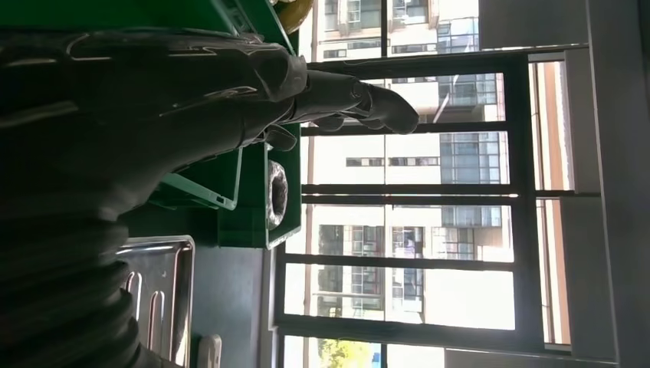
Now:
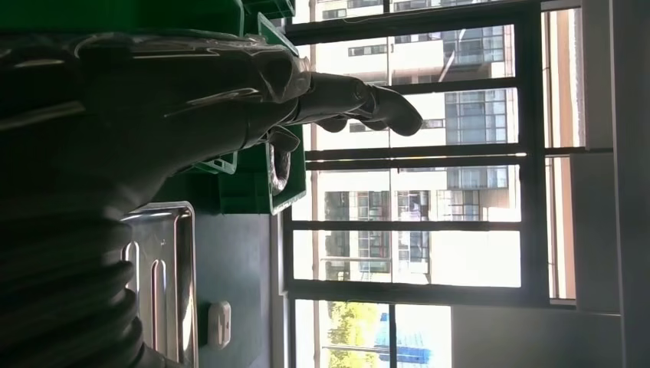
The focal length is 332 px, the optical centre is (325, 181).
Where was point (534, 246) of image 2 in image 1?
[528, 287]
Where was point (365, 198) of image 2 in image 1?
[359, 233]
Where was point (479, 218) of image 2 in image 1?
[473, 256]
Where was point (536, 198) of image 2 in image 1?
[529, 239]
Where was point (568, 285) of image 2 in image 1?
[563, 330]
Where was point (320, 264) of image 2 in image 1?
[312, 298]
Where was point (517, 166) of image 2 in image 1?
[509, 207]
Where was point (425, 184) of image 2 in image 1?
[420, 220]
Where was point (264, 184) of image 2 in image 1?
[261, 219]
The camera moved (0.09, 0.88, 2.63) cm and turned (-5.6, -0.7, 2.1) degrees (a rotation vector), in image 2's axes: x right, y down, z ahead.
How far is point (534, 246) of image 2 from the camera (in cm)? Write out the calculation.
Same point in image 1: (528, 287)
Lens distortion: small
Without the rotation = (528, 287) rotated by (5.6, 0.7, -2.1) degrees = (532, 246)
Disparity in x = 532 - 534 = -2 px, too small to triangulate
Depth by eye ≈ 178.2 cm
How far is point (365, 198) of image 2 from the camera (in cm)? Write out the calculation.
Same point in image 1: (359, 233)
Lens distortion: small
Without the rotation = (359, 233) rotated by (5.6, 0.7, -2.1) degrees = (364, 199)
Disparity in x = 364 - 365 = -1 px, too small to triangulate
Depth by eye ≈ 206.5 cm
